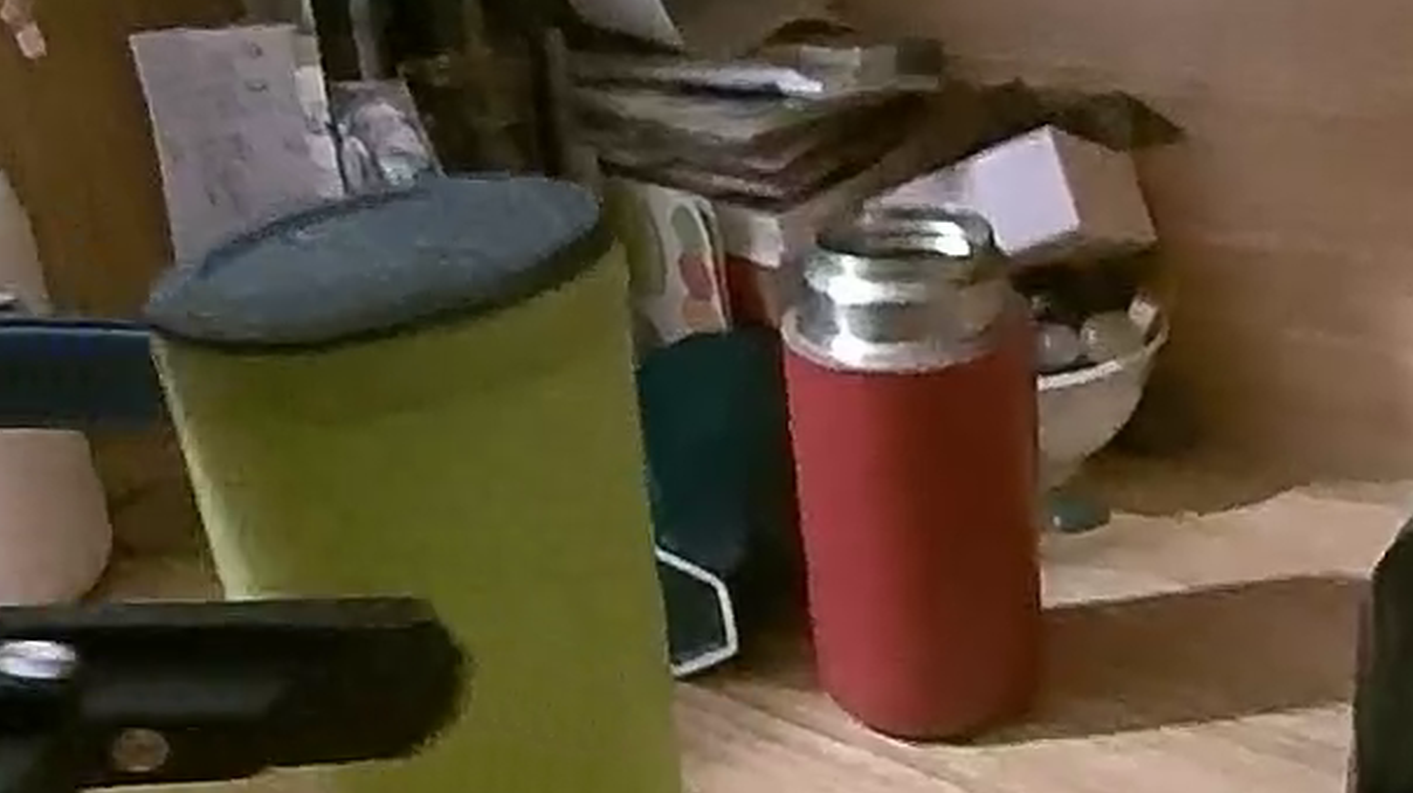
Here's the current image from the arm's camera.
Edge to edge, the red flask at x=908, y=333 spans 5.9 cm.
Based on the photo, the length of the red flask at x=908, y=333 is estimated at 13.3 cm.
